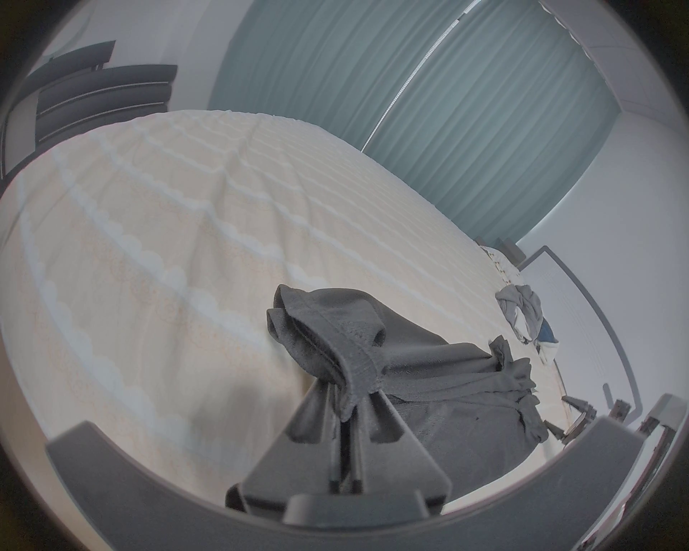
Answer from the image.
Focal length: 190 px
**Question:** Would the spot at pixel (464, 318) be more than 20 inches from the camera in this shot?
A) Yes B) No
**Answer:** B) No

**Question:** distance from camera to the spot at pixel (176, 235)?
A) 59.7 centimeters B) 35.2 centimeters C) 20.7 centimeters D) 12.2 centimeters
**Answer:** D) 12.2 centimeters

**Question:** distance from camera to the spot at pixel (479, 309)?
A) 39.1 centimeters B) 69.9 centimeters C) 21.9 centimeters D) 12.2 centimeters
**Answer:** A) 39.1 centimeters

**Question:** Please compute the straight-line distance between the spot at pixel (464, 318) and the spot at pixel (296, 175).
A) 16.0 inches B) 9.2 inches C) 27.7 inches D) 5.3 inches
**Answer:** A) 16.0 inches

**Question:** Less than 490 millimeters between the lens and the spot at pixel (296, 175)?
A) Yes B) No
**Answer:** A) Yes

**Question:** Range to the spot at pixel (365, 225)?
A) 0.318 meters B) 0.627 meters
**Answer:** A) 0.318 meters

